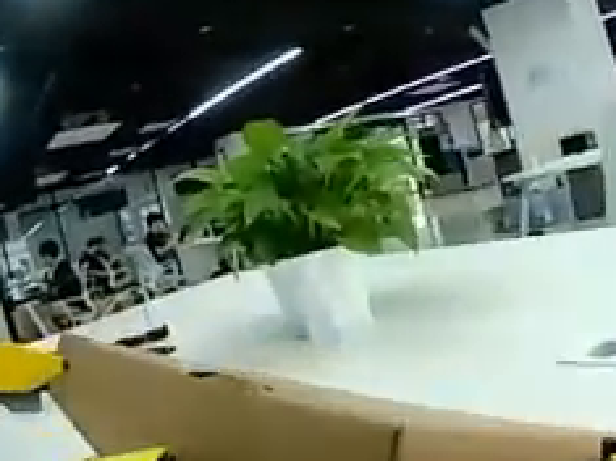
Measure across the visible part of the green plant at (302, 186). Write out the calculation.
Physical span ≈ 16.8 cm
Endpoints: (302, 134), (302, 252)
Span in the image = 252 - 134 = 118 px
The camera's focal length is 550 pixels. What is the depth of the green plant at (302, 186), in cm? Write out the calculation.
Depth = focal length · physical span / span in the image = 550 · 16.8 / 118 = 78.3 cm
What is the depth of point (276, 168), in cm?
75.6
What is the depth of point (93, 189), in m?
5.48
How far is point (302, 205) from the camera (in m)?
0.75
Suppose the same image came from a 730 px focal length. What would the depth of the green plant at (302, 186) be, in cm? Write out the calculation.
Depth = focal length · physical span / span in the image = 730 · 16.8 / 118 = 103.9 cm
